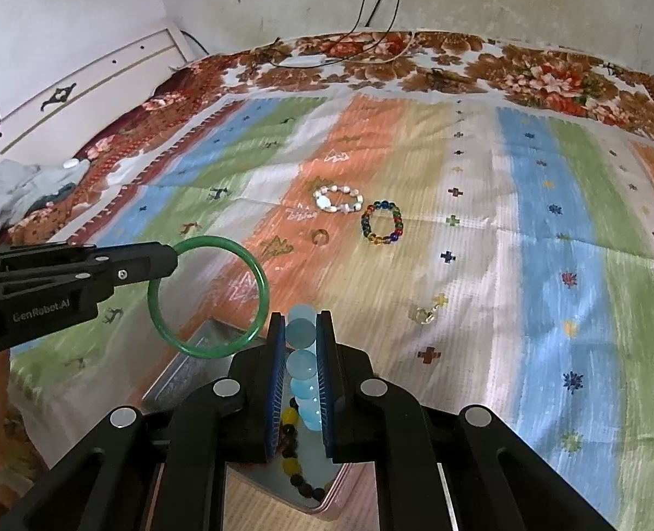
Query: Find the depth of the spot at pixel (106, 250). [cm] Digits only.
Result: 15.6
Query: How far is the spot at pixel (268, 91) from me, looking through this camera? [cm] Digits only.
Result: 78.9
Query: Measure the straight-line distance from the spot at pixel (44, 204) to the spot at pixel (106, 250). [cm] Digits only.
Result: 63.7
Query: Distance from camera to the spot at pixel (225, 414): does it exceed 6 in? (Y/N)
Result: N
